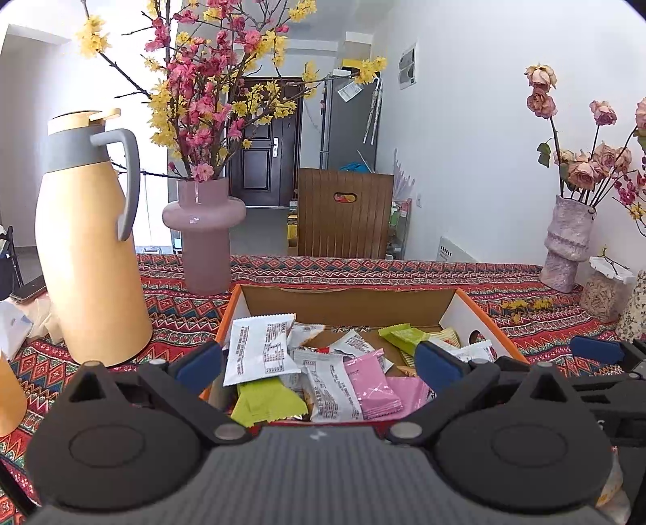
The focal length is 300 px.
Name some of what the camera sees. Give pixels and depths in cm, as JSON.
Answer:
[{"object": "smooth mauve vase", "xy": [204, 234], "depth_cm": 47.9}, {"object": "grey handle", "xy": [133, 176], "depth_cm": 26.0}, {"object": "glossy pink packet", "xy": [372, 384], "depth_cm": 27.5}, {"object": "cardboard snack box", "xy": [343, 301], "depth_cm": 41.9}, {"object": "lime-green packet", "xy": [267, 404], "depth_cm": 20.8}]

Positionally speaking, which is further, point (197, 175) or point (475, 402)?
point (197, 175)

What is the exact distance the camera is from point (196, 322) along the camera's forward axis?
42.8cm

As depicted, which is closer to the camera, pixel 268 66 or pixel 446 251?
pixel 446 251

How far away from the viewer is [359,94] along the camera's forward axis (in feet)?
8.761

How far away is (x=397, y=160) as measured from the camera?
2.332 m

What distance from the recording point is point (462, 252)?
139.0 centimetres

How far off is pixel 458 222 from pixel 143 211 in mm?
2631

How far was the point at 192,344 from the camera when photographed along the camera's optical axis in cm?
37.5

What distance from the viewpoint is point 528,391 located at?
0.065 meters

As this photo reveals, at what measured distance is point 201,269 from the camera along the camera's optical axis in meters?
0.497

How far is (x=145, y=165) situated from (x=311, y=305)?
2.671m

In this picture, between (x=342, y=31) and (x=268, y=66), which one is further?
(x=268, y=66)

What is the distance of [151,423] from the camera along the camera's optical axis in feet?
0.179

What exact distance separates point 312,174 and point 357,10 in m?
2.615

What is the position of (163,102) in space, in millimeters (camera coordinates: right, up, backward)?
(-185, 198, -285)

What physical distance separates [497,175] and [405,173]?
3.730ft

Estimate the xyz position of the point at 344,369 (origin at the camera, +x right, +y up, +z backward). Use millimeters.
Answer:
(26, -101, -293)
